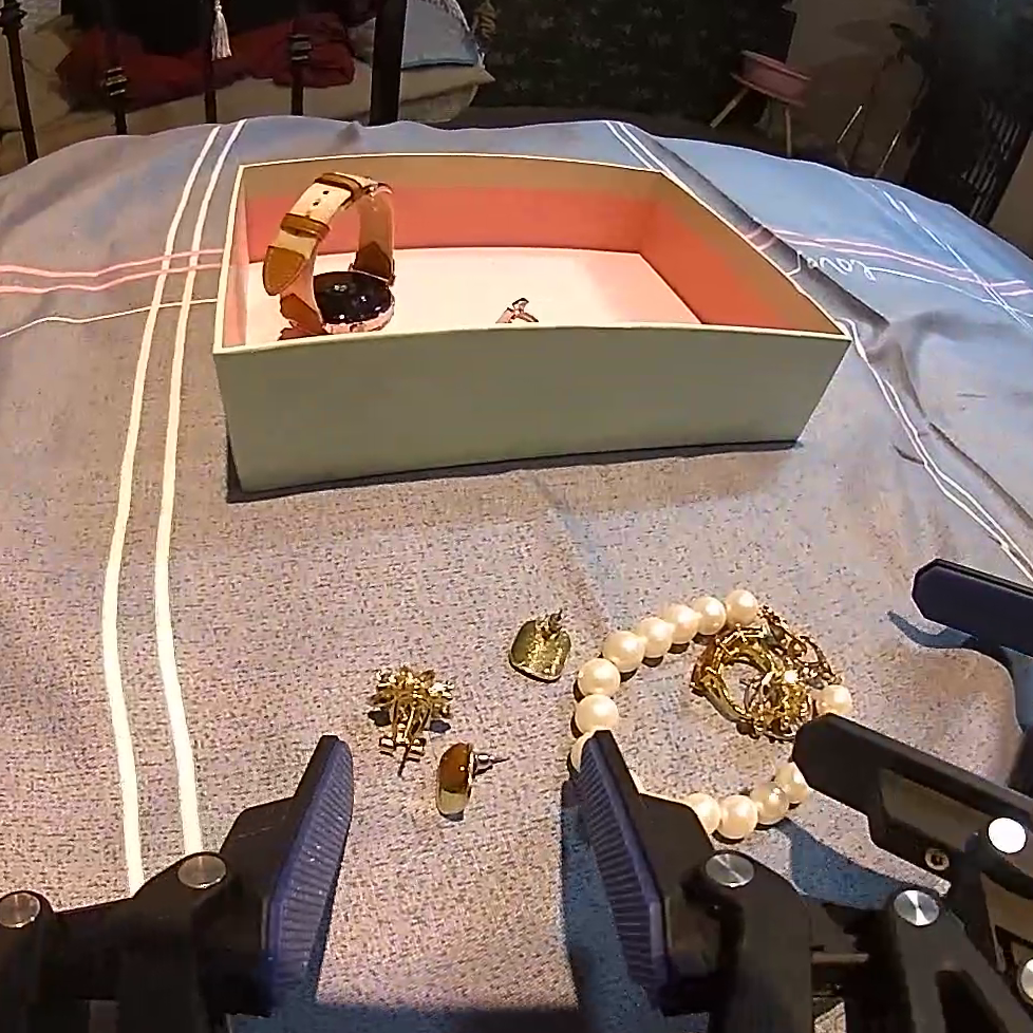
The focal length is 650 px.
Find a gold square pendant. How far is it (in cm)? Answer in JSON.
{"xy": [541, 653], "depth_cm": 15.0}
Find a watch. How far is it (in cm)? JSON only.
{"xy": [351, 299], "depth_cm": 22.5}
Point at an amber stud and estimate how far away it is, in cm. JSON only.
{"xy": [458, 774], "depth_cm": 12.8}
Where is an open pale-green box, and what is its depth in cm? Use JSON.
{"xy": [525, 399], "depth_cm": 17.4}
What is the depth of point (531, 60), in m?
1.811
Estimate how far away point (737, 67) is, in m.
2.053
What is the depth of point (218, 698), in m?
0.134
